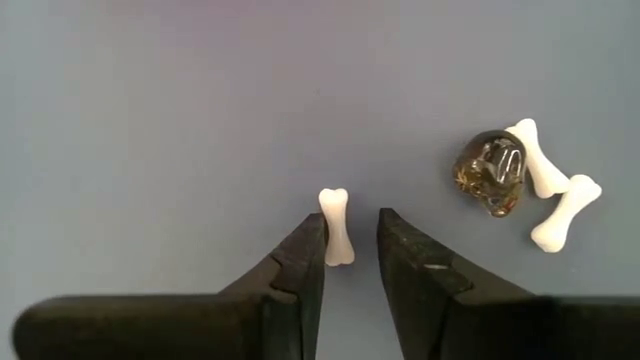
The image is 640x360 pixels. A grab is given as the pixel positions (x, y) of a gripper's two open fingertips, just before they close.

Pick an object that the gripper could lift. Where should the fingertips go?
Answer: [[412, 172], [552, 174]]

